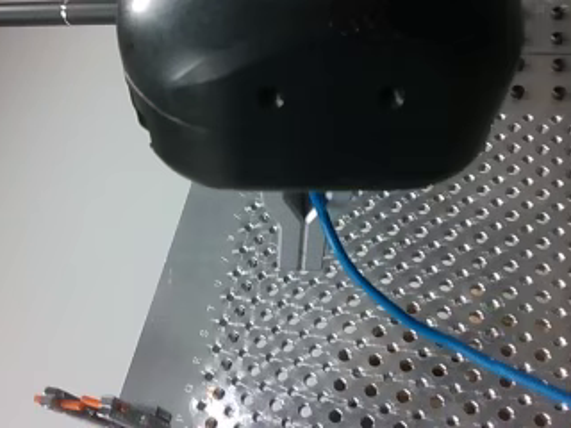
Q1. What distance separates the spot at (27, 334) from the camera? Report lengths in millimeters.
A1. 1185 millimeters

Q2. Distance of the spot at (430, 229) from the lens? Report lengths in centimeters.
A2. 40.1 centimeters

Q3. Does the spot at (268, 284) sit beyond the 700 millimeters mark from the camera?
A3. No

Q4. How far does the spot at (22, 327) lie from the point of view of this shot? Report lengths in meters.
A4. 1.195 meters

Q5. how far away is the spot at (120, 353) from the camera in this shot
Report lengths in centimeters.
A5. 112.3 centimeters

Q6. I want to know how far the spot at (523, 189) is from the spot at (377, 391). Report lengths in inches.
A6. 7.2 inches

